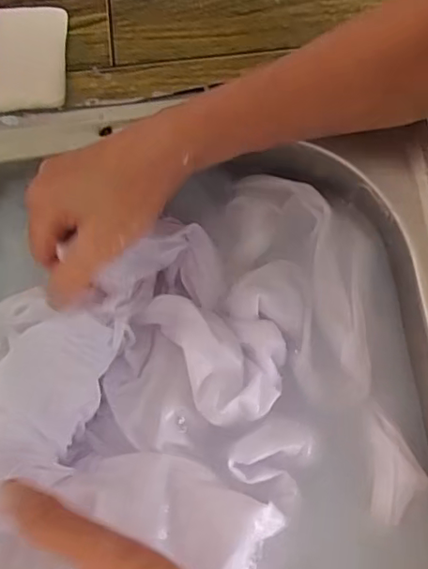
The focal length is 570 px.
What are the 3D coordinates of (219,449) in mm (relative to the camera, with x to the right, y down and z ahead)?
(3, 101, 354)

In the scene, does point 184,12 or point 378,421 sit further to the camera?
point 184,12

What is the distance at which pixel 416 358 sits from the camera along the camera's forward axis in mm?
373

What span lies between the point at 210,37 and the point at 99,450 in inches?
11.17

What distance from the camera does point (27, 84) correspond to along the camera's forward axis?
376 mm

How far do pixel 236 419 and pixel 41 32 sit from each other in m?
0.287

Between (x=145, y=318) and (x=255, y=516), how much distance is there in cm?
13.5

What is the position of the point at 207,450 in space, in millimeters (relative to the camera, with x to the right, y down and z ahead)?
(-4, 102, 355)

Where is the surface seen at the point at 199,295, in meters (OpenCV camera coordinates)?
(-0.009, 0.007, 0.376)

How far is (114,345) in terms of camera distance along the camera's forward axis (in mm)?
360

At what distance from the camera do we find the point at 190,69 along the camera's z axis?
15.09 inches

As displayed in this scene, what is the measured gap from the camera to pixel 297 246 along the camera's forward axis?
1.264ft

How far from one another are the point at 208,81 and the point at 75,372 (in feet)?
0.684

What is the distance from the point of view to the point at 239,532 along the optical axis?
0.330 meters

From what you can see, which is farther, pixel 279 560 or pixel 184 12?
pixel 184 12

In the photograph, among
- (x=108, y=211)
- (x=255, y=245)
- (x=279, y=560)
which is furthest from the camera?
(x=255, y=245)

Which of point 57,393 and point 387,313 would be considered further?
point 387,313

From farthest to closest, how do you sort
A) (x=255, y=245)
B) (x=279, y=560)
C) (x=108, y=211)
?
1. (x=255, y=245)
2. (x=279, y=560)
3. (x=108, y=211)

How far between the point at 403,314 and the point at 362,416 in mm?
75

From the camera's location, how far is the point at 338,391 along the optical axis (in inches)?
14.21

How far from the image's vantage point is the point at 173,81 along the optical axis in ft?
1.246

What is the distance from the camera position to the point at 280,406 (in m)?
0.361

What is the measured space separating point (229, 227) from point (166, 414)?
131 mm
